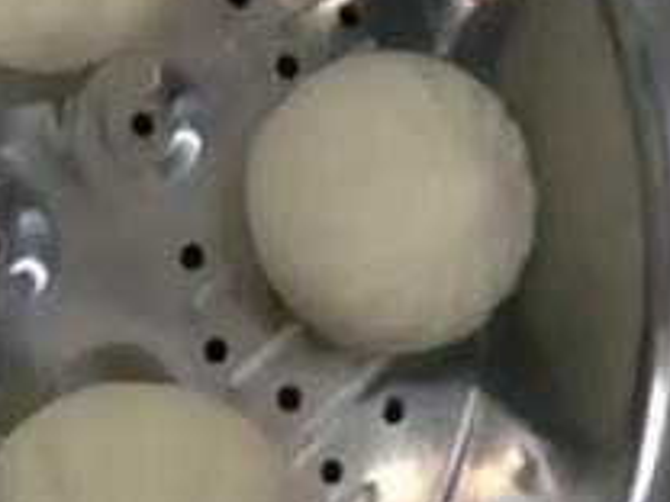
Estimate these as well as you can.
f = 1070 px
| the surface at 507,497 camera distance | 268 mm |
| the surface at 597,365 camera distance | 252 mm |
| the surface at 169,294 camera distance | 264 mm |
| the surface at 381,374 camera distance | 285 mm |
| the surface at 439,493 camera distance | 282 mm |
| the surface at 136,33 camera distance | 245 mm |
